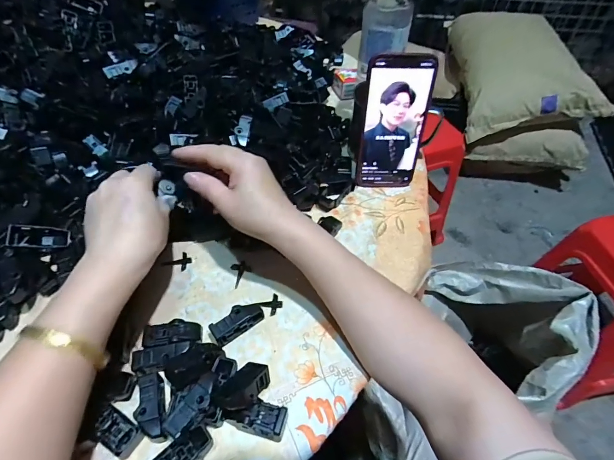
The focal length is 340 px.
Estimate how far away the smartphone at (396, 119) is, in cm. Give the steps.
Edges: (404, 53), (389, 186)
Real size across the line of sight ≈ 16.1 cm
Size in the image = √((404 - 389)² + (186 - 53)²) = 134 px
Depth = focal length × real size / size in the image = 340 × 16.1 / 134 = 40.9 cm
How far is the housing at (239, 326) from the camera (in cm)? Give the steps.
Edges: (213, 336), (259, 305)
Real size across the line of sight ≈ 5.2 cm
Size in the image = √((259 - 213)² + (336 - 305)²) = 55 px
Depth = focal length × real size / size in the image = 340 × 5.2 / 55 = 32.1 cm
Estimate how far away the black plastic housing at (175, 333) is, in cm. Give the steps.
Edges: (142, 335), (202, 328)
Real size across the line of sight ≈ 5.5 cm
Size in the image = √((202 - 142)² + (335 - 328)²) = 60 px
Depth = focal length × real size / size in the image = 340 × 5.5 / 60 = 31.2 cm
